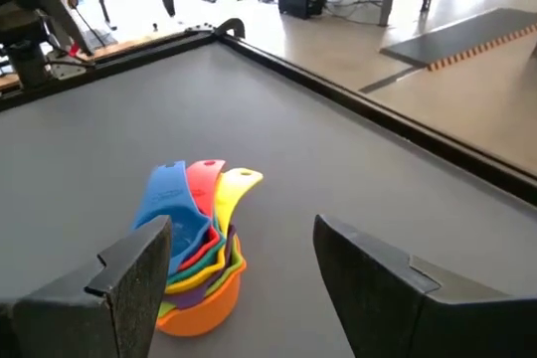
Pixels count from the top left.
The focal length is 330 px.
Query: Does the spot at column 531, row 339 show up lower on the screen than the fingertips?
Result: yes
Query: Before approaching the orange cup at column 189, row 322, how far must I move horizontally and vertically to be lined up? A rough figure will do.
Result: 3 cm left / 9 cm down
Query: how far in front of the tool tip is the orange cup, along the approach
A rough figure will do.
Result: 6 cm
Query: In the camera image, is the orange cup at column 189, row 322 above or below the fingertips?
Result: below
